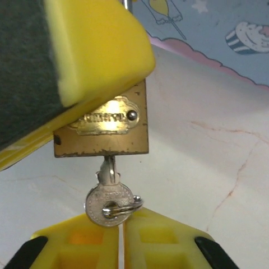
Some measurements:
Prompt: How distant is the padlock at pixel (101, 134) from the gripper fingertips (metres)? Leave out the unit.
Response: 0.045

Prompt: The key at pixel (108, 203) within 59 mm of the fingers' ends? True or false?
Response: True

